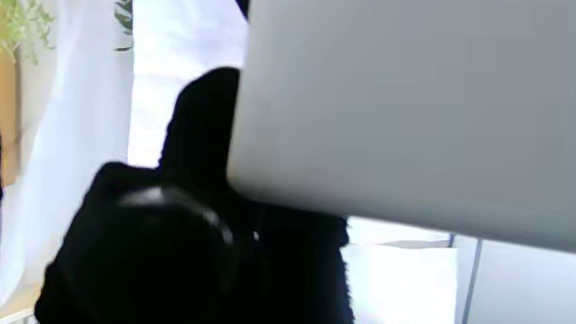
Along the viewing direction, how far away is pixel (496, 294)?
approximately 386.3 cm
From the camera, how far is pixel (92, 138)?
approximately 77.0 cm
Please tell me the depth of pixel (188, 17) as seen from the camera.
approximately 105.5 cm
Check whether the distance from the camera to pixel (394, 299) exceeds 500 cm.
no
